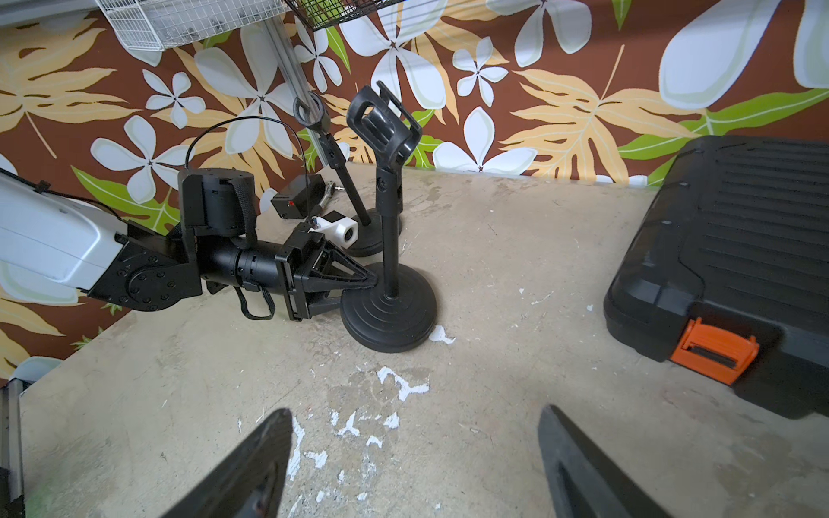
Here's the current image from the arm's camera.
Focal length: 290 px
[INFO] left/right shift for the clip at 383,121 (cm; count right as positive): -2.4
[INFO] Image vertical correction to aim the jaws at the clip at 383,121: up
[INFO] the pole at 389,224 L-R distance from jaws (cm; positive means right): -2.4
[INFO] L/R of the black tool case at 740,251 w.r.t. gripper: right
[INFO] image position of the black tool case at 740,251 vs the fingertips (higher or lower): higher
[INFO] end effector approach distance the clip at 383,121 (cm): 17.4
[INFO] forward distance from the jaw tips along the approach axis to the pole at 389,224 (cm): 19.1
